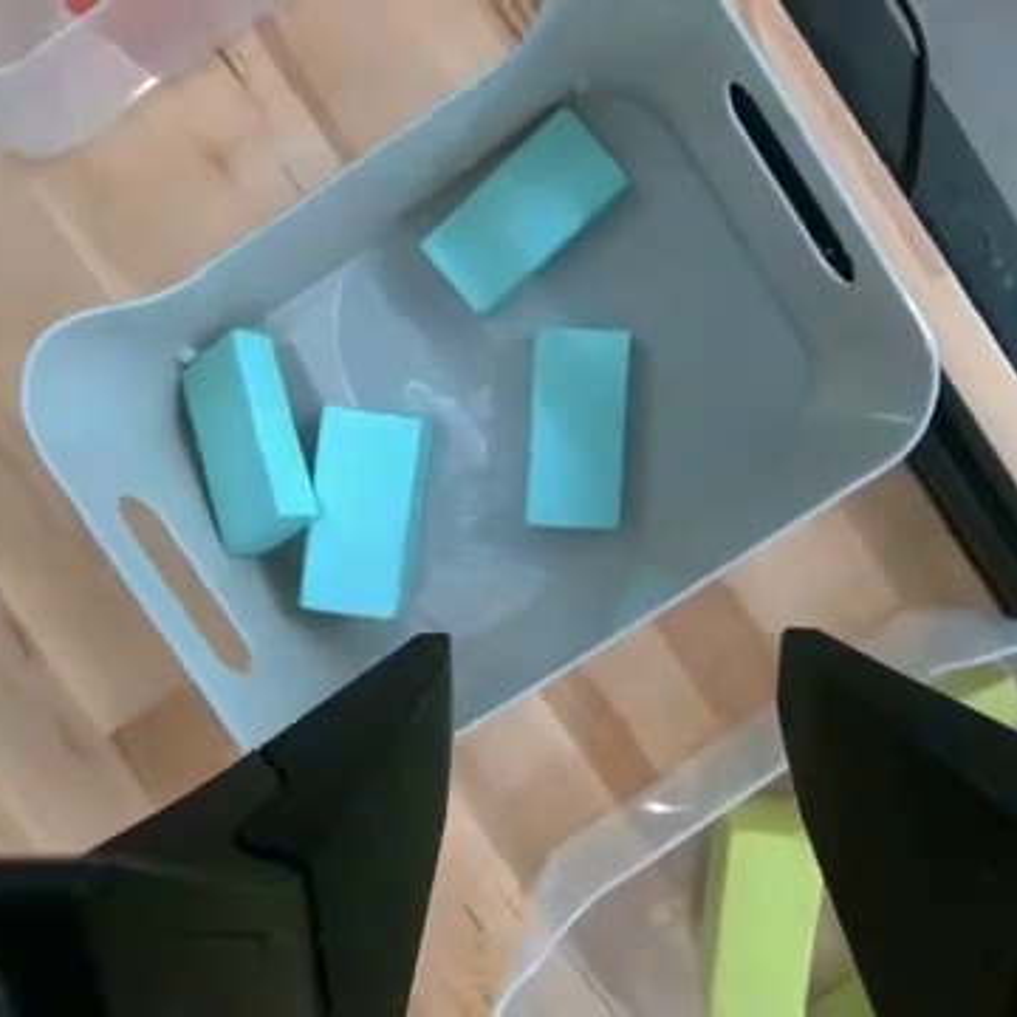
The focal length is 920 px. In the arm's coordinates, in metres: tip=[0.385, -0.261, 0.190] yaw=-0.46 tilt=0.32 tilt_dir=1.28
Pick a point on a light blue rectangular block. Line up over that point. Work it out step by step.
Light blue rectangular block: at (363, 549)
Going straight down, the gripper lands at: (605, 540)
Offset right in the image ~ -0.072 m
Offset up in the image ~ 0.000 m
Image right, in the arm's axes = (cos(yaw), sin(yaw)) = (cos(-0.46), sin(-0.46)) = (0.896, -0.444)
Image up, in the arm's axes = (-sin(yaw), cos(yaw)) = (0.444, 0.896)
Move = offset right * image right + offset up * image up = -0.072 * (0.896, -0.444) + 0.000 * (0.444, 0.896) = (-0.065, 0.032) m
Target = tip + move = (0.385, -0.261) + (-0.065, 0.032) = (0.320, -0.229) m
Distance to move = sqrt((-0.065)**2 + 0.032**2) = 0.072 m
Lined up before the move (within 0.02 m)? 0.072 >= 0.02, so no
